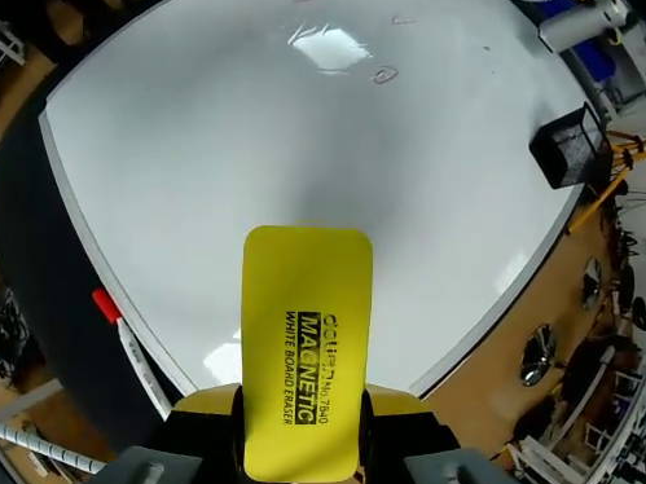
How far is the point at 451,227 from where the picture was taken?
0.24 metres

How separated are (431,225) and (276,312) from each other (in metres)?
0.20

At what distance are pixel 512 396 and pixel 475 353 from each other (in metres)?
0.12

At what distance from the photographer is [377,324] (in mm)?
227

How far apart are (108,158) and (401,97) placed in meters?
0.31

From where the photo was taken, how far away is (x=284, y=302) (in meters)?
0.09

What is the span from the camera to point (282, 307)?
0.09 metres

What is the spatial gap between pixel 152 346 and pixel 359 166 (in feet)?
0.82

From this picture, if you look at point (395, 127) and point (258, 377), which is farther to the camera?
point (395, 127)

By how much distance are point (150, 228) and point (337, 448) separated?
0.737 ft

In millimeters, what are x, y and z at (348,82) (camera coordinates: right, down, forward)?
(28, -161, 240)

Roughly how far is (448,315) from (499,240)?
0.10 metres

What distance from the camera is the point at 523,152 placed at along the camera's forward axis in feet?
0.87

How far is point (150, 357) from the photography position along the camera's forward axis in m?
0.20

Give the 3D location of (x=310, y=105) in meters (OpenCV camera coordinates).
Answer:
(-0.010, -0.129, 0.234)

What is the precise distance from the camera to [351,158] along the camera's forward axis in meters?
0.23

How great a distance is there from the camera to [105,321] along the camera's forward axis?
0.19m

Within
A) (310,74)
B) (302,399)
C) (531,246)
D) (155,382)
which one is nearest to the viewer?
(302,399)

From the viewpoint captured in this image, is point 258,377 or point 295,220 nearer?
point 258,377

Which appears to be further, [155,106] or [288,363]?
[155,106]

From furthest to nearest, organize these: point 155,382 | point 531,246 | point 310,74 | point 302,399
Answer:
point 531,246, point 310,74, point 155,382, point 302,399

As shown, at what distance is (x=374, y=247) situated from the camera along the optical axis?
23.1 cm

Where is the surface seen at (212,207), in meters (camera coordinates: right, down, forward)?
(-0.092, -0.031, 0.217)
